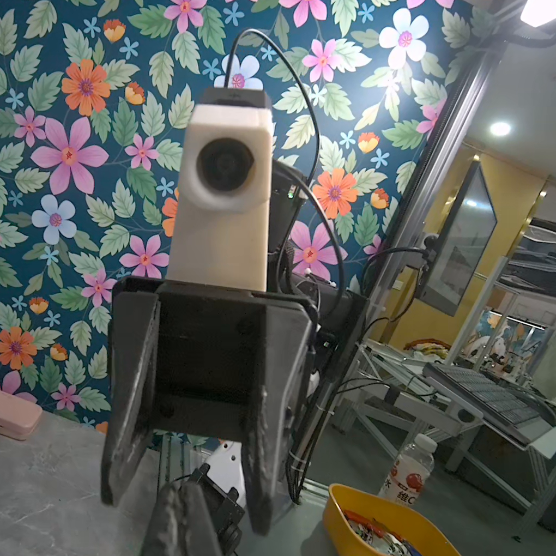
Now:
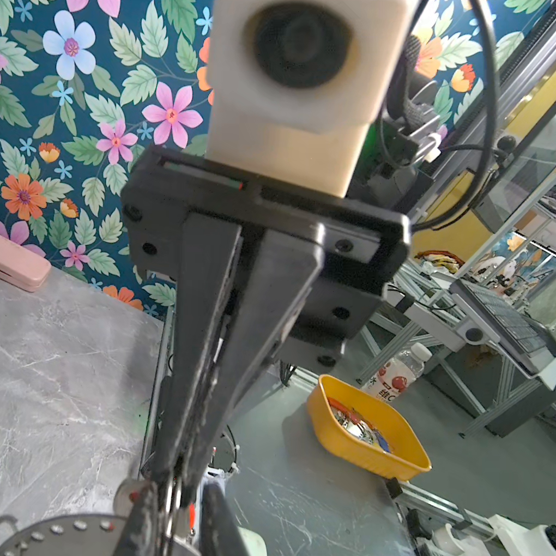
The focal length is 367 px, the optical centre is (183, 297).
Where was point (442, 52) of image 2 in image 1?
[356, 183]
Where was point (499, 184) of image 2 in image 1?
[434, 274]
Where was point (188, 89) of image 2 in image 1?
[156, 237]
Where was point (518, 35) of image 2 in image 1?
[411, 163]
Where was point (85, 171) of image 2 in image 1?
[72, 317]
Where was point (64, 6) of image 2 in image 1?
[48, 191]
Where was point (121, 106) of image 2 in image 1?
[100, 258]
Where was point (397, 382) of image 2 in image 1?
[412, 480]
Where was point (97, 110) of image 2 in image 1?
[80, 264]
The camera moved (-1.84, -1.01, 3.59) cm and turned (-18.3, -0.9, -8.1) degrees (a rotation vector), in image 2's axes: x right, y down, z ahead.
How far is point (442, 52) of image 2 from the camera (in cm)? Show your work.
In image 1: (356, 183)
Lens distortion: small, but non-square pixels can throw off triangulation
Estimated depth ≈ 57.0 cm
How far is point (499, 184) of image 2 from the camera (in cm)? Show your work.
In image 1: (434, 274)
Lens distortion: small, but non-square pixels can throw off triangulation
Estimated depth ≈ 51.3 cm
